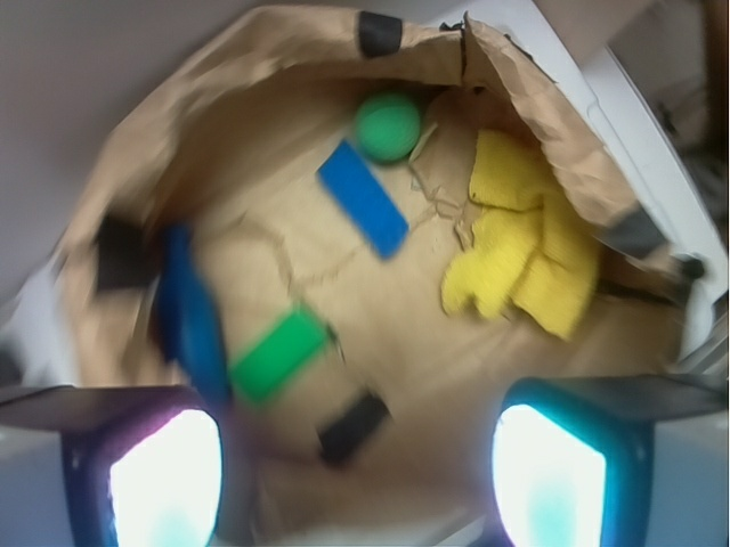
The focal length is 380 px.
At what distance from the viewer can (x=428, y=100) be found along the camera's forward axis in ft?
0.710

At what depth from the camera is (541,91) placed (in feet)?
0.448

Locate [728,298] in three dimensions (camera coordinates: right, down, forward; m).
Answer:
(0.288, 0.014, 0.253)

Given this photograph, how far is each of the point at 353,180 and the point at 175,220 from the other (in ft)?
0.349

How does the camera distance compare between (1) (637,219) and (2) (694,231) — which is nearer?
(1) (637,219)

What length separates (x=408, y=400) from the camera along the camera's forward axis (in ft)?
0.788

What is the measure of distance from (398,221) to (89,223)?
15.7 centimetres

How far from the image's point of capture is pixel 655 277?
141mm

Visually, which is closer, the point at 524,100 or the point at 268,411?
the point at 524,100

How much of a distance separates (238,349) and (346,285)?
0.078 m

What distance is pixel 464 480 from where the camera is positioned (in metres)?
0.238

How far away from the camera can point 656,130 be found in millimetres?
250

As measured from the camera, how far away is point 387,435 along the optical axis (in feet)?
0.788

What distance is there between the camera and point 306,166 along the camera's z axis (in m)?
0.234

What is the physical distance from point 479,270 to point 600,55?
0.634 ft

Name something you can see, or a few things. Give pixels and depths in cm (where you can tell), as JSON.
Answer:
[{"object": "green block", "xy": [281, 354], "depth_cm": 22.3}, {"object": "paper bag", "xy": [205, 127]}, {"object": "blue block", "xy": [362, 198], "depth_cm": 22.5}]

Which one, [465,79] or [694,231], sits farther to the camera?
[694,231]

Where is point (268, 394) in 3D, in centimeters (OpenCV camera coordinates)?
(-4.8, 7.1, 23.1)
